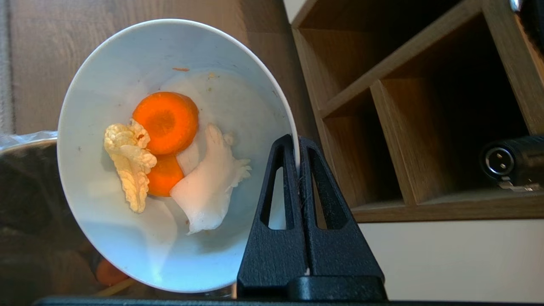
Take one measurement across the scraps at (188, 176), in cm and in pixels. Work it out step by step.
Real size ≈ 7.6 cm
Edges: (126, 125), (228, 209)
Size in pixels = √((228 - 126)² + (209 - 125)²) = 132 px
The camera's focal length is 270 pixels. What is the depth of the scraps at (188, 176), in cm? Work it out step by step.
Distance = focal length · real size / size in pixels = 270 · 7.6 / 132 = 15.5 cm
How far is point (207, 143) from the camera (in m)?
0.161
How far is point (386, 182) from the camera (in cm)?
50.6
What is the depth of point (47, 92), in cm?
47.0
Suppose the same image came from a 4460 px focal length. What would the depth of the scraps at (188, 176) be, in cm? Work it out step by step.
Distance = focal length · real size / size in pixels = 4460 · 7.6 / 132 = 256.8 cm
